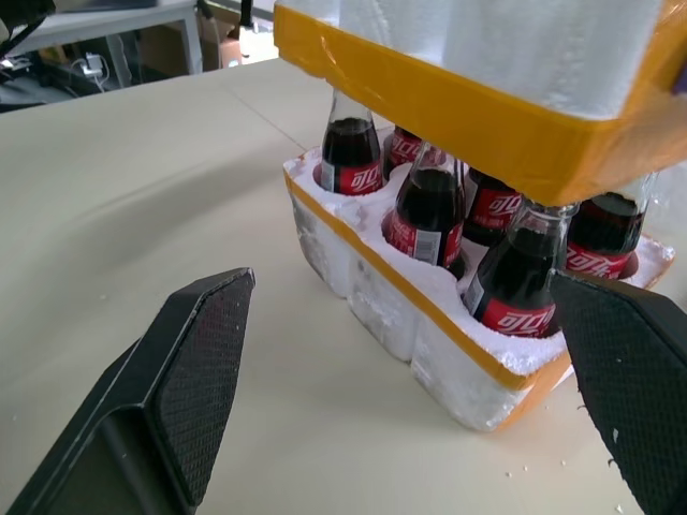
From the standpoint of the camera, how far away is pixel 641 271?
267 mm

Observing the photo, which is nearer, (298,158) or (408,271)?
(408,271)

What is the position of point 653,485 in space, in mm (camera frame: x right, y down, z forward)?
(49, 36, 66)

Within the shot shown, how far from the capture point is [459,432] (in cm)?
28.6

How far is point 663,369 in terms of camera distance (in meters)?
0.065

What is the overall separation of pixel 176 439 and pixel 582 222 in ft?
0.896

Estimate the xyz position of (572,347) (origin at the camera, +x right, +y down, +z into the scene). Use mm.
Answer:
(51, 20, 93)

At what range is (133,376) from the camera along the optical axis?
0.197 feet

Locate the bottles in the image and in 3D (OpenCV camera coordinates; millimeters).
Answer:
(429, 214), at (55, -26, 266)

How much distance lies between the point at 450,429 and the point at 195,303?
0.260m

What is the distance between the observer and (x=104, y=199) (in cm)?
47.2

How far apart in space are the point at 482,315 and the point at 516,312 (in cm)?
1.9

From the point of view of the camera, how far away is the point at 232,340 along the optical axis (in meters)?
0.087

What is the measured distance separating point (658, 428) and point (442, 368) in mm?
211

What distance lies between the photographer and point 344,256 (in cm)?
32.3

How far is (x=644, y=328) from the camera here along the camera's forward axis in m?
0.070
